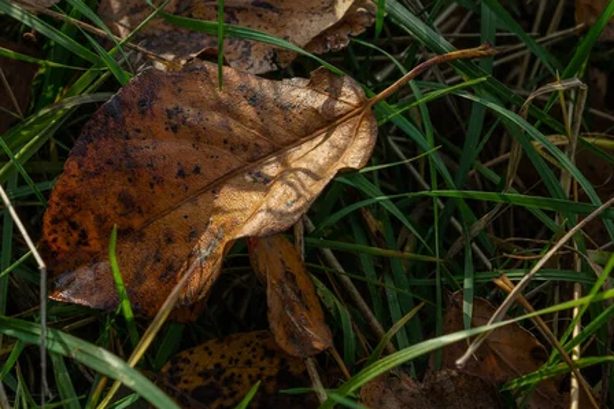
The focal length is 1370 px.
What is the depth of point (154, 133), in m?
0.268
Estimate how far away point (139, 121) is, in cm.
26.8
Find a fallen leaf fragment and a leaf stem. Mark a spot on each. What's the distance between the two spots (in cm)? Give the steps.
Fallen leaf fragment: at (195, 177), depth ~ 26.7 cm
Leaf stem: at (433, 62), depth ~ 27.3 cm
Difference in the image plane ~ 5.3 cm
Depth difference = 27.3 - 26.7 = 0.6 cm
Total distance = sqrt(difference in the image plane**2 + depth difference**2) = sqrt(5.3**2 + 0.6**2) = 5.3 cm
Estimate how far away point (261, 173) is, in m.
0.267
